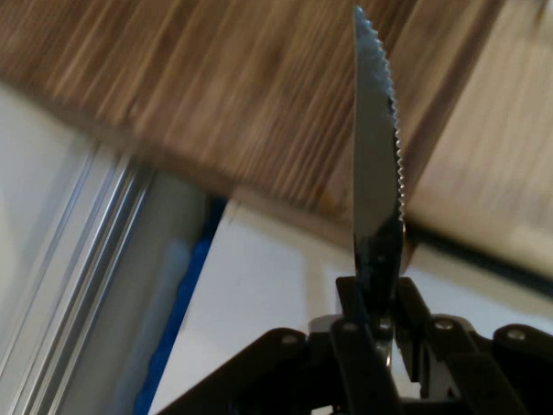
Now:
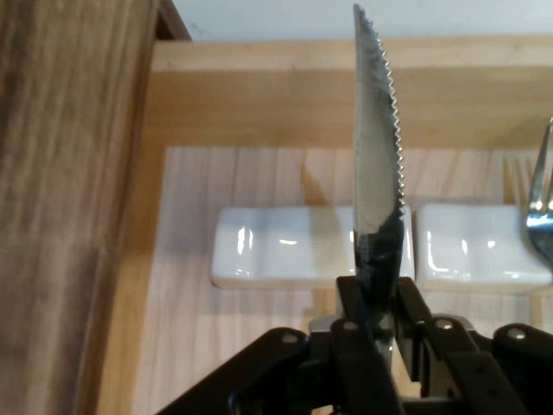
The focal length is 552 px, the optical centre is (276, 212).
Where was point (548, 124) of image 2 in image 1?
out of view
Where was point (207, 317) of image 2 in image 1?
[521, 41]
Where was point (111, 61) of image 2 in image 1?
out of view
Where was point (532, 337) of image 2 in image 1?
on the gripper
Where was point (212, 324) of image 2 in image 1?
[524, 46]
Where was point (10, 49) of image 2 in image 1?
out of view
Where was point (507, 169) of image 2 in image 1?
out of view
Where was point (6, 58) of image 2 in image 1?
out of view
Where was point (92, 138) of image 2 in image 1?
out of view
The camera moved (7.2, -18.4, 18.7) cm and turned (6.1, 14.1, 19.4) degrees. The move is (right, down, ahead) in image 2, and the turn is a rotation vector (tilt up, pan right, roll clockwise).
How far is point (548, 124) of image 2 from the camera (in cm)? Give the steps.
In image 1: out of view, so can't triangulate
Depth: about 26.4 cm
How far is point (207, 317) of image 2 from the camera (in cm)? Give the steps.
In image 1: (521, 41)
Lens distortion: small
With the camera's turn undone = (521, 41) rotated by (-6.1, -14.1, -19.4) degrees = (316, 68)
Parallax in y = 68 - 317 = -249 px
Pixels from centre = 68 - 212 = -144 px
Depth = (focal length * move down - pixels from centre * move ahead) / parallax = (552 * (-18.4) - (-144) * 18.7) / (-249) = (-10156.8 - (-2692.8)) / (-249) = -7464 / (-249) = 30.0 cm
